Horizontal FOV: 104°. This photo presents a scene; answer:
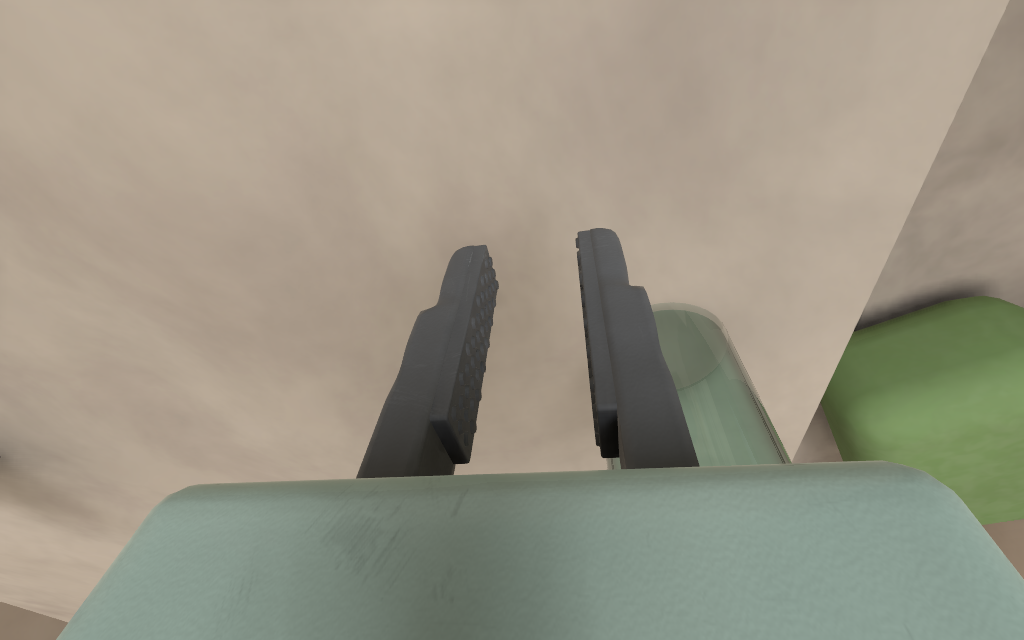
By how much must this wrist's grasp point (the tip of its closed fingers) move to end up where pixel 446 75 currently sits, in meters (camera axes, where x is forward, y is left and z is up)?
(0.002, 0.030, 0.052)

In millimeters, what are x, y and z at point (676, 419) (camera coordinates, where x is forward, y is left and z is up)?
(61, -25, -15)

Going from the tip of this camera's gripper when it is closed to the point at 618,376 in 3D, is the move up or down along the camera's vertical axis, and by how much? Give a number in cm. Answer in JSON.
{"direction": "down", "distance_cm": 3.8}

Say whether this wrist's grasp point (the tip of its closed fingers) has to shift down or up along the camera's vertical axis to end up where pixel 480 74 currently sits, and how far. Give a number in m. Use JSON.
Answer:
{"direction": "up", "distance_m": 0.052}

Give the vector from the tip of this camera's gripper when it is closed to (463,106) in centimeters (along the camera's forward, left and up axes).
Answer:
(0.7, 2.5, 4.5)

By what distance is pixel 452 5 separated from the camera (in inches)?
4.76

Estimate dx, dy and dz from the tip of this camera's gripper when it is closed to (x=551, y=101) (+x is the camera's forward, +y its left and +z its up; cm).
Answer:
(0.5, -0.5, 4.5)

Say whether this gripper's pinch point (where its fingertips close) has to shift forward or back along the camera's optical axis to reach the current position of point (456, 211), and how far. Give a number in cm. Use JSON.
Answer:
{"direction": "forward", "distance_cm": 3.3}

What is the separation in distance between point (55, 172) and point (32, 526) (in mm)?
534

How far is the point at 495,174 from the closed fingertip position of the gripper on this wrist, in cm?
3.8

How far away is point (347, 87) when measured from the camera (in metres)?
0.14

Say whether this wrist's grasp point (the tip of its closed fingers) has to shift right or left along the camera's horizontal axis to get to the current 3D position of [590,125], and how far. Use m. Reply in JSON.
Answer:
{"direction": "right", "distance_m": 0.019}

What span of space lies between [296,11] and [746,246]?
18.0 centimetres

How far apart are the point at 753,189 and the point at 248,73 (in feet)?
0.60

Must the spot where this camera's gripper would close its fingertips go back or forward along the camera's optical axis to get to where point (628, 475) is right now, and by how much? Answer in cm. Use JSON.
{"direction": "back", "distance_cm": 9.0}

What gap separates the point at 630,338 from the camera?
7.6 cm

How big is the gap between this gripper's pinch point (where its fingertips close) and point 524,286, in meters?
0.06

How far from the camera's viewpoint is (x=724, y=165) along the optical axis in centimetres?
14.6

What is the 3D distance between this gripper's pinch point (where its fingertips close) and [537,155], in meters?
0.04

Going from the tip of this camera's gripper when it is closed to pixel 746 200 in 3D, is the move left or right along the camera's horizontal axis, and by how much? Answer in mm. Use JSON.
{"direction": "right", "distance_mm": 81}
